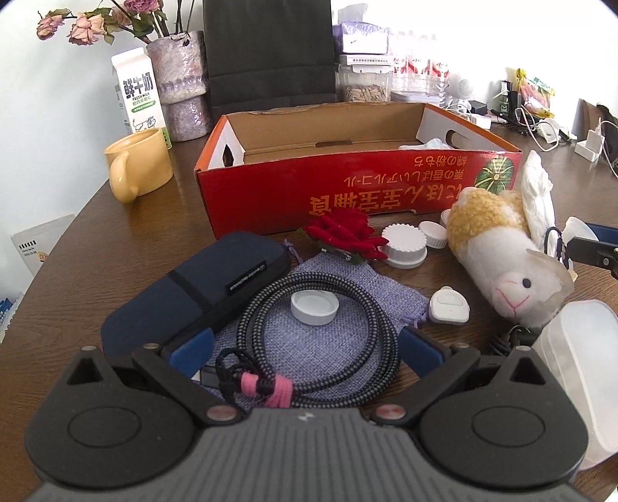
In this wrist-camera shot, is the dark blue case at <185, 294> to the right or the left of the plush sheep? Left.
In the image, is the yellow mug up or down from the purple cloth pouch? Up.
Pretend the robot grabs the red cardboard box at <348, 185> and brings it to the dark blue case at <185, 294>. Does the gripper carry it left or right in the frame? Left.
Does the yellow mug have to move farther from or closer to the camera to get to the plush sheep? Closer.
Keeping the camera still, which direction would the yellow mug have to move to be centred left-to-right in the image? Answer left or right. Right.
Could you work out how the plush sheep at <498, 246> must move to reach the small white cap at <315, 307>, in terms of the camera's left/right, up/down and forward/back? Left by 11.9 cm; down by 3.7 cm; forward by 1.4 cm.
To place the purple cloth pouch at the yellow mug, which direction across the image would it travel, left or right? Left.
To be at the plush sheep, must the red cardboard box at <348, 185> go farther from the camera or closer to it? Closer.
